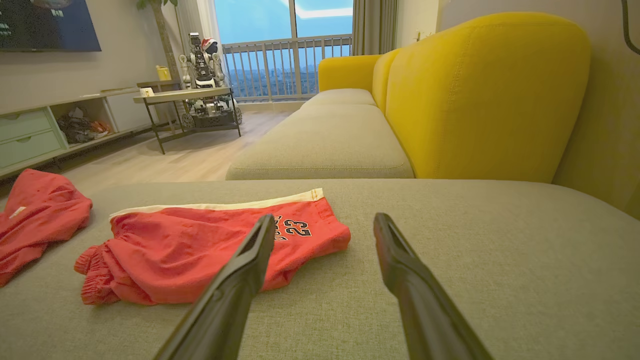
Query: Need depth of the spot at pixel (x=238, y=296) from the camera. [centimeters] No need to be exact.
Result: 7 cm
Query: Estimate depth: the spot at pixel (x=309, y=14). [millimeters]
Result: 3447 mm
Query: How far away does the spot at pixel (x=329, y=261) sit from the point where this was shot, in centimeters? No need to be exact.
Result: 28 cm
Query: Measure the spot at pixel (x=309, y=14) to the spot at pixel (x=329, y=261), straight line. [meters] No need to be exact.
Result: 4.16 m
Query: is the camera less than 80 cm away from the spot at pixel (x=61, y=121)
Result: no
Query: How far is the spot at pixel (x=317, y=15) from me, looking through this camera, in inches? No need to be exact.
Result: 135 in
